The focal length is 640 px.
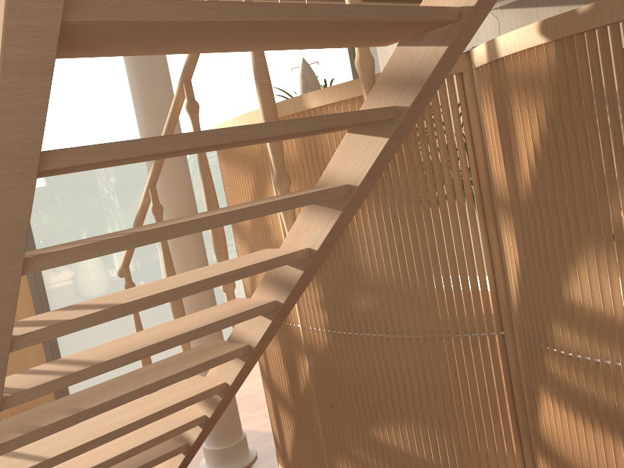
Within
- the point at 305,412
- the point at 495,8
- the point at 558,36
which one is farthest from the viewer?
the point at 495,8

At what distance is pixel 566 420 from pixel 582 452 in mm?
82

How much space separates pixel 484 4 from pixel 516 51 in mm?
192

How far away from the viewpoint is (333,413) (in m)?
2.23

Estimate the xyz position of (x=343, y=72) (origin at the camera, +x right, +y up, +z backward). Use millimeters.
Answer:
(316, 1593, -6286)

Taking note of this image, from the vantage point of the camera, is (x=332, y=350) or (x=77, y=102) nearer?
(x=332, y=350)

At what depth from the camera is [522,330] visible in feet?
5.66

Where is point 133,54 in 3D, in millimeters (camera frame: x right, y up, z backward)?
(-302, 304, -1068)

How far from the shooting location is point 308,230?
6.11 feet

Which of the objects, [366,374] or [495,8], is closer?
[366,374]

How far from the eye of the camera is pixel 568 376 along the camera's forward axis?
156 centimetres

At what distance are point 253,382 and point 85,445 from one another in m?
2.44

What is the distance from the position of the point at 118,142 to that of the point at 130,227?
12.6 ft

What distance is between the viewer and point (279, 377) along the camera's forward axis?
8.26 feet

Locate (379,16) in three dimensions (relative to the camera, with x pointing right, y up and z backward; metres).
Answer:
(0.13, 0.40, -1.18)

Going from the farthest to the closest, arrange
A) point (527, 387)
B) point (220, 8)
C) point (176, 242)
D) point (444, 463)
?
point (176, 242) → point (444, 463) → point (527, 387) → point (220, 8)

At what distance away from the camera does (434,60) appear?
4.64ft

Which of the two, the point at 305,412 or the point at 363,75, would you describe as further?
the point at 305,412

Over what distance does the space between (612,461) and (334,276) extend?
3.06 feet

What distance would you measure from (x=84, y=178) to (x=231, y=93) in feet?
4.95

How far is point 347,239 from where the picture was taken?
6.55 feet

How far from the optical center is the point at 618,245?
1.38 m

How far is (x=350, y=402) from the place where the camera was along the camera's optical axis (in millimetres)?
2149
